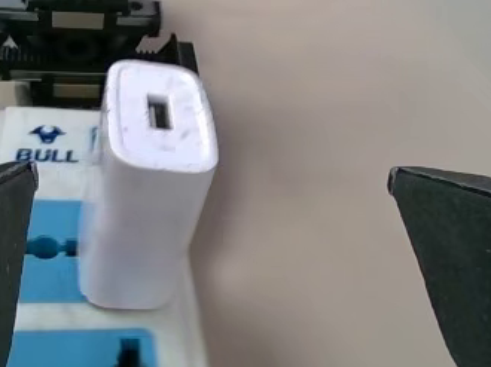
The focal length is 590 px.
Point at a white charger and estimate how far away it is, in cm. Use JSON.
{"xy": [156, 147], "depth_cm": 13.6}
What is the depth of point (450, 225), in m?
0.085
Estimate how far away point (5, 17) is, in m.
0.213
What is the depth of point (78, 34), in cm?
22.1
